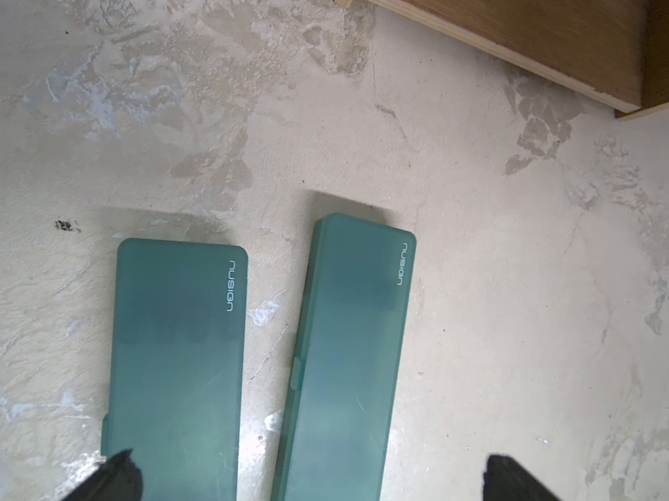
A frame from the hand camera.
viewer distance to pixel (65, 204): 190 millimeters.
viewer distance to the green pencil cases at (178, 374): 185 millimeters.
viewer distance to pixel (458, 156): 298 millimeters.
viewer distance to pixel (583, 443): 350 millimeters.
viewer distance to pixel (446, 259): 290 millimeters.
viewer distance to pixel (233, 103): 228 millimeters.
